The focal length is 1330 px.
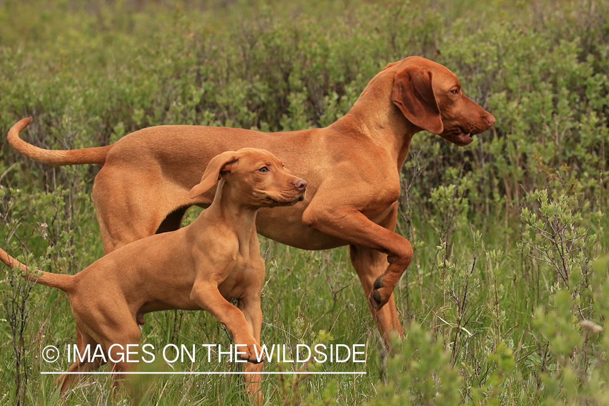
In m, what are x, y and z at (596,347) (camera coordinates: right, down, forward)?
(1.78, 0.88, 8.13)

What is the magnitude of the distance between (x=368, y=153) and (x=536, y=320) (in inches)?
175

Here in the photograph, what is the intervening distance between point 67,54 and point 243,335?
14.2 meters

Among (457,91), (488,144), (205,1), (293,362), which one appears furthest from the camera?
(205,1)

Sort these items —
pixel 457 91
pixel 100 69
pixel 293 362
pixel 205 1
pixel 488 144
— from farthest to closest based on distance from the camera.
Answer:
1. pixel 205 1
2. pixel 100 69
3. pixel 488 144
4. pixel 457 91
5. pixel 293 362

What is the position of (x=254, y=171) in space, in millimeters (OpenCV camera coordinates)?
(-248, -158, 6641)

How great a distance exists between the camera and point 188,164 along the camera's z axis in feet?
27.6

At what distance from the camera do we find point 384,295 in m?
7.98

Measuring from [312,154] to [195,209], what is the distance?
3649 mm

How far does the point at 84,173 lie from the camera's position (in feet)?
40.6

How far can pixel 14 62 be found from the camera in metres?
16.6

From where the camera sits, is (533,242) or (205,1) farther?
(205,1)

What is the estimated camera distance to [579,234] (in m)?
7.49

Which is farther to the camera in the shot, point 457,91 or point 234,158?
point 457,91

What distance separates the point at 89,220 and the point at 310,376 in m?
7.83

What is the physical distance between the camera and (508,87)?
50.6 feet

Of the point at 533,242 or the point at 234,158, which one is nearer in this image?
the point at 234,158

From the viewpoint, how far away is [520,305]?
934 centimetres

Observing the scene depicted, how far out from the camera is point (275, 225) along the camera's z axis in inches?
338

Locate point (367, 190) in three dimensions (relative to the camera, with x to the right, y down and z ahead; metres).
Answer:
(0.38, -0.07, 8.10)

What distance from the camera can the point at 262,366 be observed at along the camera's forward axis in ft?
22.5

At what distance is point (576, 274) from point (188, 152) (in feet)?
15.3

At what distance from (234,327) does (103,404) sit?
702 millimetres
